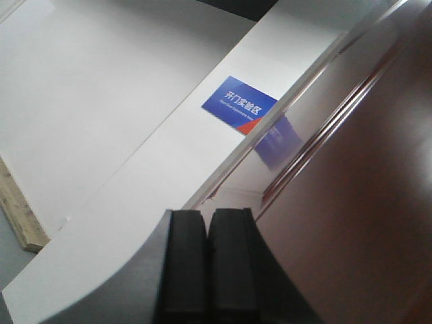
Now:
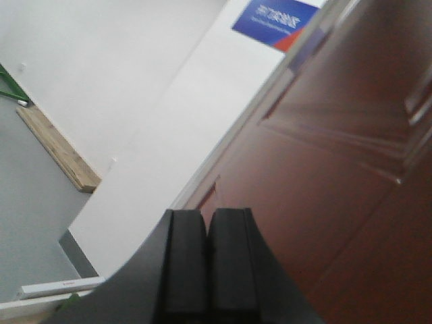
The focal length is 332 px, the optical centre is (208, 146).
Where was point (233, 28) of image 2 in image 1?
[202, 106]
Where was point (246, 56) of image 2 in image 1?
[212, 133]
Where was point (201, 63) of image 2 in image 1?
[169, 134]
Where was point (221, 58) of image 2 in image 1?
[189, 132]
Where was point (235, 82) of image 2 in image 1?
[199, 155]
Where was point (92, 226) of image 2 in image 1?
[30, 289]
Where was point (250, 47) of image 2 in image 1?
[216, 126]
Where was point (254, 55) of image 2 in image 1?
[218, 133]
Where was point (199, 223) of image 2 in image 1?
on the gripper
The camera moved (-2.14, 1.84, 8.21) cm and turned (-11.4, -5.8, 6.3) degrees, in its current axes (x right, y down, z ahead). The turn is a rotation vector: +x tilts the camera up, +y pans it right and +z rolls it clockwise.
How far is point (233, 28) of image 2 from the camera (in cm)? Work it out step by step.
In image 1: (202, 106)
Lens distortion: small
Without the rotation = (202, 106) rotated by (11.4, 5.8, -6.3) degrees = (228, 35)
Parallax in y = 35 - 28 = 7 px, too small to triangulate
Depth by eye ≈ 203.0 cm
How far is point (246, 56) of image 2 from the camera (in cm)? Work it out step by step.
In image 1: (212, 133)
Lens distortion: small
Without the rotation = (212, 133) rotated by (11.4, 5.8, -6.3) degrees = (241, 63)
Parallax in y = 63 - 56 = 7 px, too small to triangulate
Depth by eye ≈ 195.3 cm
